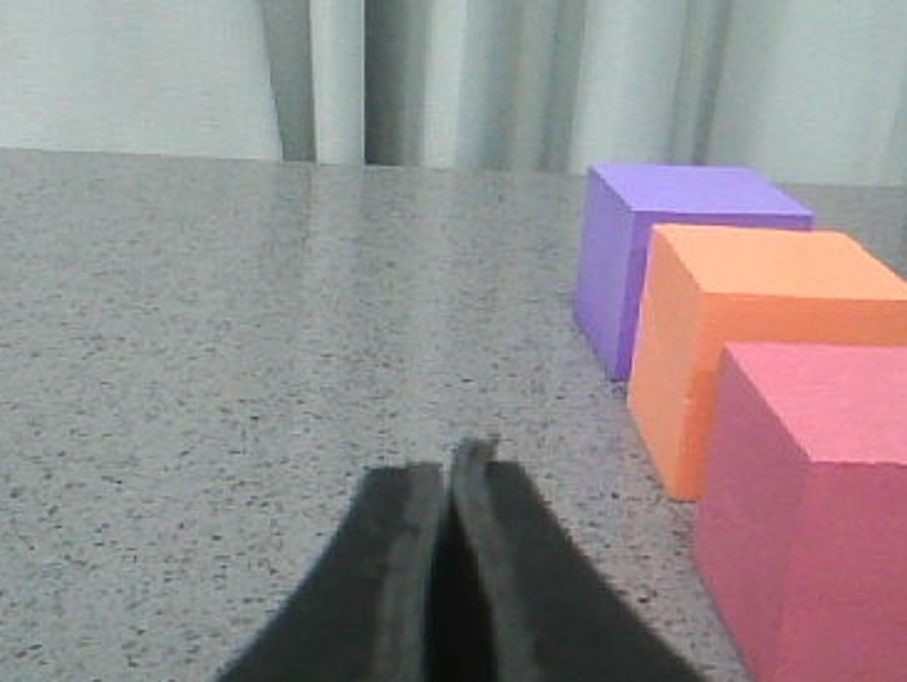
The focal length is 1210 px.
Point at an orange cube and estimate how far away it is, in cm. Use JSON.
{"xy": [722, 286], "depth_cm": 31.6}
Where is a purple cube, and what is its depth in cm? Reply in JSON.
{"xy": [628, 194], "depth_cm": 40.6}
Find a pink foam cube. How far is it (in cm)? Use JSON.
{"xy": [898, 517], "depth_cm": 23.8}
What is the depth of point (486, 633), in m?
0.090
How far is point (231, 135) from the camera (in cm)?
64.5
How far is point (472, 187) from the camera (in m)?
0.623
